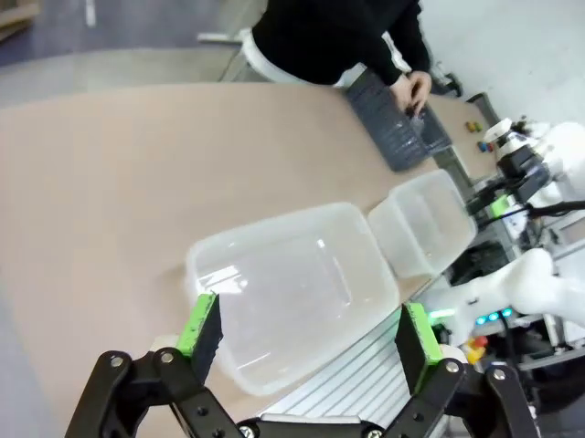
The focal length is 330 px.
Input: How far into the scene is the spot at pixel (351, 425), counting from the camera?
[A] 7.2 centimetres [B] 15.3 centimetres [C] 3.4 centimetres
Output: [A]
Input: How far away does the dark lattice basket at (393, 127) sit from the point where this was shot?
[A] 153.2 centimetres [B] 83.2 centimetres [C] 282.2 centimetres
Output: [B]
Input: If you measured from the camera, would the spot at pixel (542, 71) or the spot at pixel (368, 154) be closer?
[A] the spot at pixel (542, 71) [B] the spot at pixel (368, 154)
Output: [B]
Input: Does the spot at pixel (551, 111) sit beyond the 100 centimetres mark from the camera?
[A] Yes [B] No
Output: [A]
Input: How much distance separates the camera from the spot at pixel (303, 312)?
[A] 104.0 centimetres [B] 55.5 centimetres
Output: [B]
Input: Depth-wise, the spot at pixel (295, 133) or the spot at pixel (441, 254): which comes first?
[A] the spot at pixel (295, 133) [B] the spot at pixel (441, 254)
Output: [A]
